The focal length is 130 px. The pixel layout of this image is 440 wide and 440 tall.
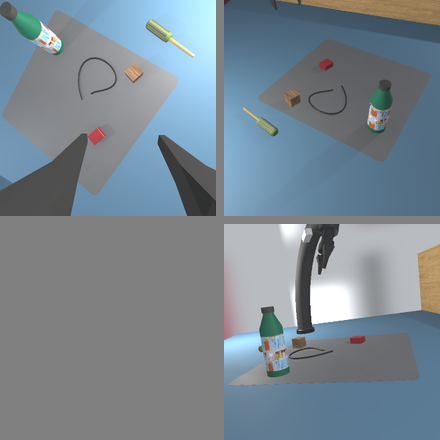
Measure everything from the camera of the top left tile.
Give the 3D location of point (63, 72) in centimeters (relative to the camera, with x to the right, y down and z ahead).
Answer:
(-14.5, -11.8, 40.9)

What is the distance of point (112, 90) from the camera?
374 millimetres

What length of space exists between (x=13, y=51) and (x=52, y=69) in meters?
0.179

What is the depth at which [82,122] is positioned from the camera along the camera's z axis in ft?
1.304

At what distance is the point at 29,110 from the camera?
44.2 cm

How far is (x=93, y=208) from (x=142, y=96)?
0.380 metres

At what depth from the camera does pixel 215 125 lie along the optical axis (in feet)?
1.038

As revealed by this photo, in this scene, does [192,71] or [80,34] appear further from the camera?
[80,34]

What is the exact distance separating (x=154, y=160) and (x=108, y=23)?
422mm

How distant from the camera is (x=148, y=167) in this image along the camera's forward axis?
1.164 ft

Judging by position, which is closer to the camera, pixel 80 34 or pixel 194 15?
pixel 194 15

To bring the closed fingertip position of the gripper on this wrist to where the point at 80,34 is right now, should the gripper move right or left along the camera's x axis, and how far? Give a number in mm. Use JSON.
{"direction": "left", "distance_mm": 99}

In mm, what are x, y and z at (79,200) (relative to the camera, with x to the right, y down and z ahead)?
(-93, 298, 405)

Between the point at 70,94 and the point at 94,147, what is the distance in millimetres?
185

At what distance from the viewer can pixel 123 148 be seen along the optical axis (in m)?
0.369

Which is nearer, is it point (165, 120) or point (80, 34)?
point (165, 120)

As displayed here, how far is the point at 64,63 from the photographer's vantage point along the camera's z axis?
1.338ft

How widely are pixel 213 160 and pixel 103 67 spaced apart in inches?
15.20

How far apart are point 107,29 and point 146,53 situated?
0.139 m

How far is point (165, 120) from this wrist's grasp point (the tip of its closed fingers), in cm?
27.0

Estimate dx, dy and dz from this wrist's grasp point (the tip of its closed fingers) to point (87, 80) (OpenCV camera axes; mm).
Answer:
(-77, -113, 277)

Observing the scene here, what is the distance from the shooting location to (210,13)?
12.39 inches

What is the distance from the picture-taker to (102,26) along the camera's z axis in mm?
378

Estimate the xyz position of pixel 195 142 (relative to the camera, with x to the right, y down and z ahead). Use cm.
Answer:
(23.0, 9.0, 32.7)
